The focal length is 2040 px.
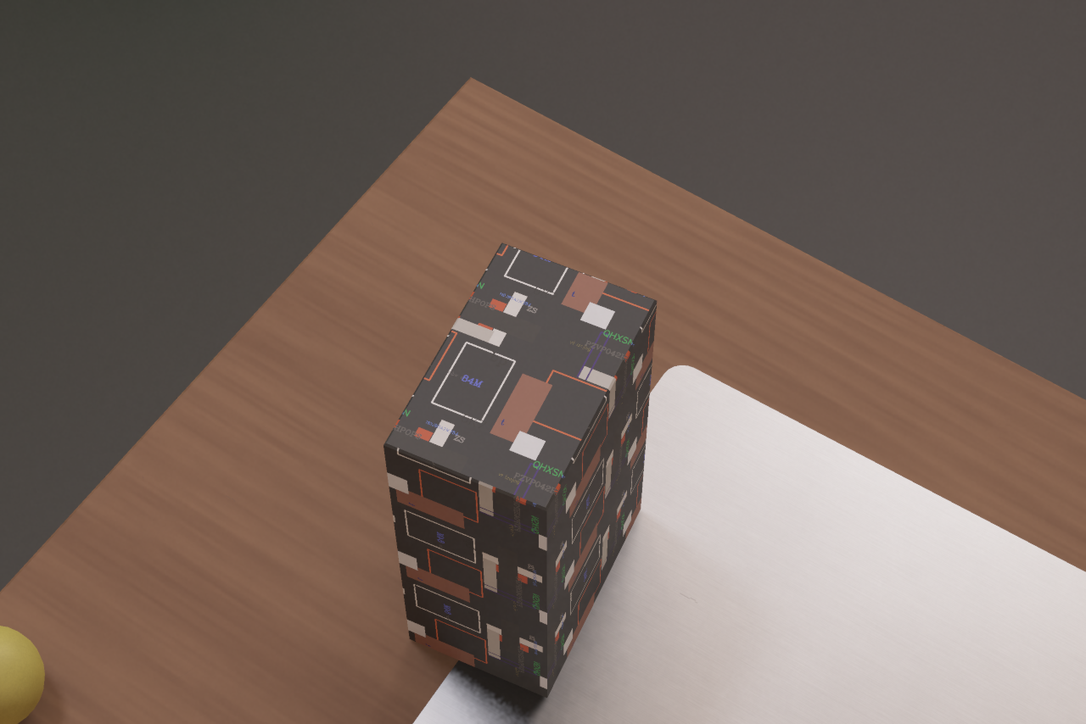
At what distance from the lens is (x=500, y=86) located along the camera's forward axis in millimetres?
1850

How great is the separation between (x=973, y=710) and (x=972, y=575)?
0.06 metres

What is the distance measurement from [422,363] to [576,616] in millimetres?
157

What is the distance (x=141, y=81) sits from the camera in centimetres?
185.4

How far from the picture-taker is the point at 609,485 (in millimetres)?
797

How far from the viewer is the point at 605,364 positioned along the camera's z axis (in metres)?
0.74

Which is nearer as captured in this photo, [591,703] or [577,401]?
[577,401]

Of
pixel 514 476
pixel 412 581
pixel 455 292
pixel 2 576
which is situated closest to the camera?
pixel 514 476

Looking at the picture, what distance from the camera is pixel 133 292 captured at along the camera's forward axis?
5.669 ft

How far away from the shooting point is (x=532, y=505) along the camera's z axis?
0.70 m

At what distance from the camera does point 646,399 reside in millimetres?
804

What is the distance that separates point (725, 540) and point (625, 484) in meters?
0.07

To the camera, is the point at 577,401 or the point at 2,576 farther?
the point at 2,576

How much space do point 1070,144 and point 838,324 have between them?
949 millimetres

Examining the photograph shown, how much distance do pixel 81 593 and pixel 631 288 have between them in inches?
11.25

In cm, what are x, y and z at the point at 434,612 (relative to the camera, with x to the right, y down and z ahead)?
(-4.3, 10.1, 81.9)

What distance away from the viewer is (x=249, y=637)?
2.806 ft

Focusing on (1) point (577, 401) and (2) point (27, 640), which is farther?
(2) point (27, 640)

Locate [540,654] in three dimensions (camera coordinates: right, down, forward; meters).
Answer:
(-0.001, 0.116, 0.806)

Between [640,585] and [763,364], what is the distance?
0.13m

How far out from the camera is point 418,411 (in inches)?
28.55

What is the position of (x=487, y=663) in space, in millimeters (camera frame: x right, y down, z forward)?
(-23, 124, 837)

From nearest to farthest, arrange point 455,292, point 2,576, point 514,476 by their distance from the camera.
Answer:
point 514,476 → point 455,292 → point 2,576
